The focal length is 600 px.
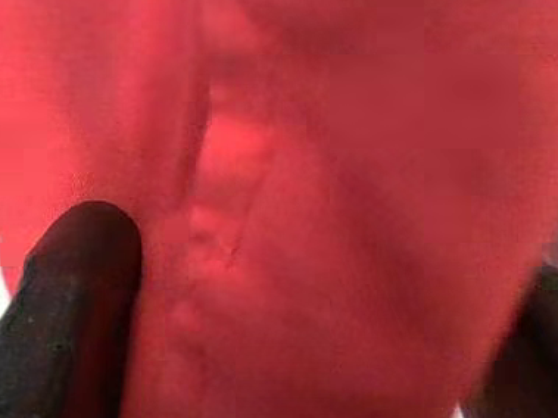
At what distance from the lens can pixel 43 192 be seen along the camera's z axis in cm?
11.0

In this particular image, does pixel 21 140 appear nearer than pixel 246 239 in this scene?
No

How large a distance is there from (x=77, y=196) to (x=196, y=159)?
4.0 cm

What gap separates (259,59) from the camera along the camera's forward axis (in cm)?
6.4

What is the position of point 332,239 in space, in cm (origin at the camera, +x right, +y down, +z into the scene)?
(0.5, 0.3, 6.2)

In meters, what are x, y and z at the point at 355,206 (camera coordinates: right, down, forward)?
(0.008, 0.000, 0.061)

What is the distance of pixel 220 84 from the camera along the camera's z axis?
6.8cm

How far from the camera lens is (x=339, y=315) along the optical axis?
0.204 ft

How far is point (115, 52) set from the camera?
0.094 m

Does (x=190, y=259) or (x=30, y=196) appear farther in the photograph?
(x=30, y=196)

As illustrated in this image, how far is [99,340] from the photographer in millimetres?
68

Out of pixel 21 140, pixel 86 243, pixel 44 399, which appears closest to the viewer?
pixel 44 399

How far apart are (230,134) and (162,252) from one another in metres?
0.021

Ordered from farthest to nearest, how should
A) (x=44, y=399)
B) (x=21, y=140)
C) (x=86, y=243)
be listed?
(x=21, y=140) > (x=86, y=243) > (x=44, y=399)

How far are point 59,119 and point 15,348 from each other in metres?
0.055

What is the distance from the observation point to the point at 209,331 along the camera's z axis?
69mm

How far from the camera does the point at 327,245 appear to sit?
2.45 inches

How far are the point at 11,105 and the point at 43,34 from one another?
0.61 inches

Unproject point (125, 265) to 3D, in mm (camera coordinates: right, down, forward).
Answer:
(-21, 8, 81)

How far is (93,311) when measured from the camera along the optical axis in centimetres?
7.0

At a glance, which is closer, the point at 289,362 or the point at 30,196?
the point at 289,362

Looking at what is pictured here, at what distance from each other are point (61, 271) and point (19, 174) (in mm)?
47
